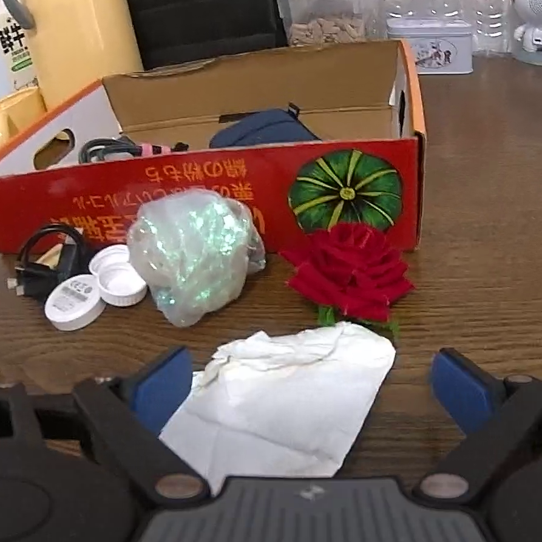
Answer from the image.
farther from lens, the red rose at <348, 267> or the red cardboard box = The red cardboard box
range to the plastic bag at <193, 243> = 8 inches
